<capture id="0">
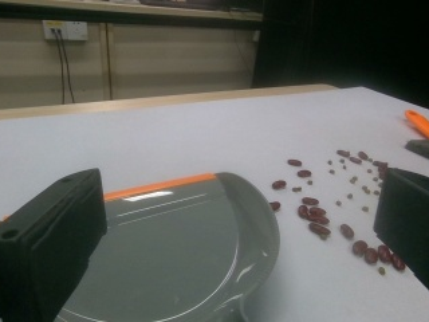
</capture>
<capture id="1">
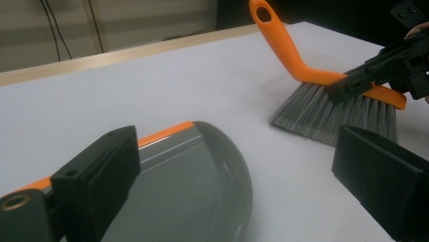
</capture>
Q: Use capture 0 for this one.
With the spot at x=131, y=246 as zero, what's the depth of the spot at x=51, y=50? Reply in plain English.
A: Depth difference is 1019 millimeters.
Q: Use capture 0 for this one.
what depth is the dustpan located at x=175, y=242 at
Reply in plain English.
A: It's 211 millimeters away.
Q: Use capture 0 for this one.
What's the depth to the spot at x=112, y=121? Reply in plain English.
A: Estimated at 384 millimeters.
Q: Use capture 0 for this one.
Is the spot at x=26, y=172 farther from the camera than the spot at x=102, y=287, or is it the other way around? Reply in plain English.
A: The spot at x=26, y=172, by depth.
